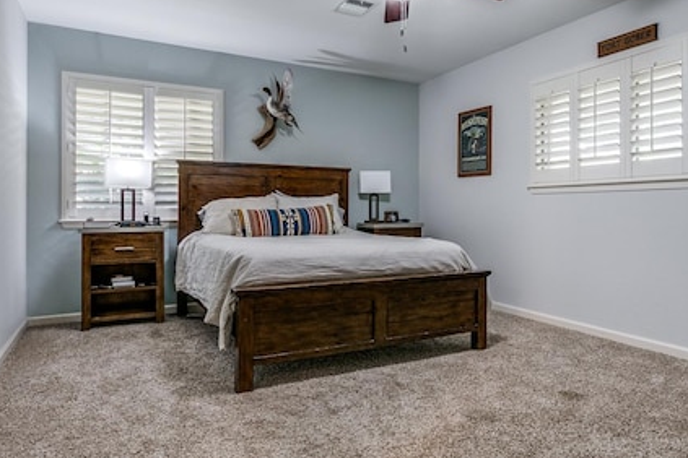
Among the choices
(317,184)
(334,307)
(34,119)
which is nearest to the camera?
(334,307)

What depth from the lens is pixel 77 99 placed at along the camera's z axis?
483 cm

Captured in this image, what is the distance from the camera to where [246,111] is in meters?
5.41

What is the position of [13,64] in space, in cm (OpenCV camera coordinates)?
(-233, -119, 402)

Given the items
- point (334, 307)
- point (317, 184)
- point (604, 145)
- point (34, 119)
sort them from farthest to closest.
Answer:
point (317, 184) → point (34, 119) → point (604, 145) → point (334, 307)

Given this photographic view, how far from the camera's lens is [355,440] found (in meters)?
2.26

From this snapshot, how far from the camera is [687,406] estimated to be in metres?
2.45

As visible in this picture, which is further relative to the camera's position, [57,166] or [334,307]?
[57,166]

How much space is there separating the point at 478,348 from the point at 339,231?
1841 mm

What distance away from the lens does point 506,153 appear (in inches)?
191

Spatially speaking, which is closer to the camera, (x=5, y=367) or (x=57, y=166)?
(x=5, y=367)

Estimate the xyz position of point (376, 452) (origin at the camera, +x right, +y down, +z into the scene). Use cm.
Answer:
(14, 89, 214)

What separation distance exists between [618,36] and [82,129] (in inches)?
177

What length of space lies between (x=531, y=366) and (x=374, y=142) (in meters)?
3.53

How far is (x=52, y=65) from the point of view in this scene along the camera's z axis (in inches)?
188

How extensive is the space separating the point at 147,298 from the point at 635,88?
4.46 metres

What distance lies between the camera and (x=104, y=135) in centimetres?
492

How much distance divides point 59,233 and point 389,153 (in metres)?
3.36

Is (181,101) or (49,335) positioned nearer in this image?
(49,335)

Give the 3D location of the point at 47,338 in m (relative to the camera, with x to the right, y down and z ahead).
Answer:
(-2.17, 0.81, 4.25)

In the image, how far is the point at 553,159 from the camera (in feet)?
14.0

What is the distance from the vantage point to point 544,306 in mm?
4419

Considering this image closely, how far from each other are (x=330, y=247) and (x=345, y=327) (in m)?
0.54
